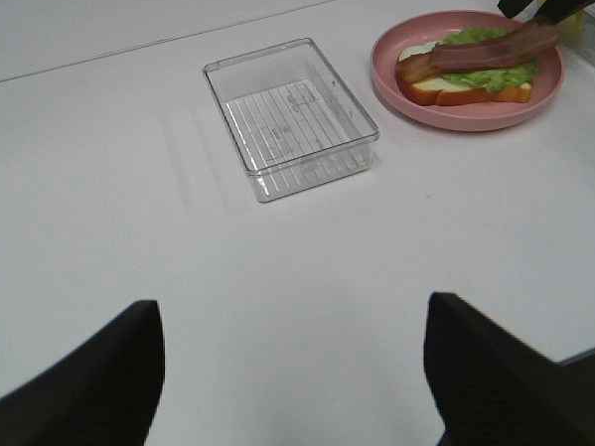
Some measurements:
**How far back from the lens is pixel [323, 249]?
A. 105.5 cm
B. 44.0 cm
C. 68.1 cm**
B.

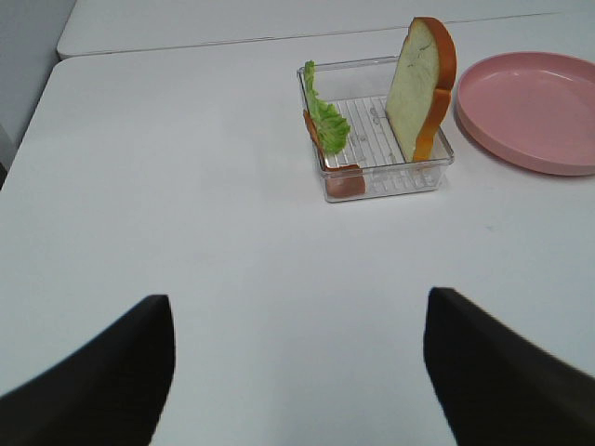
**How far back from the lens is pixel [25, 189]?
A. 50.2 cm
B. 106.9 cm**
A.

